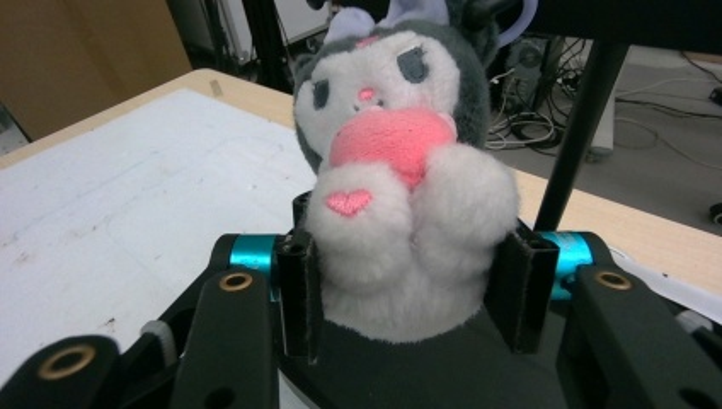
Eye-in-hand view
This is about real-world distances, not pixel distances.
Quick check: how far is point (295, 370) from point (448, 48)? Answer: 0.6 feet
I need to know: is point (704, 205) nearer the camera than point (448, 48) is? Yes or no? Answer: No
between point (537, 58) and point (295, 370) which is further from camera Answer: Point (537, 58)
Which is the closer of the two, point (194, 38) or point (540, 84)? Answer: Point (540, 84)
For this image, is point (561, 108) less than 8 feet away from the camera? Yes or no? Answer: Yes
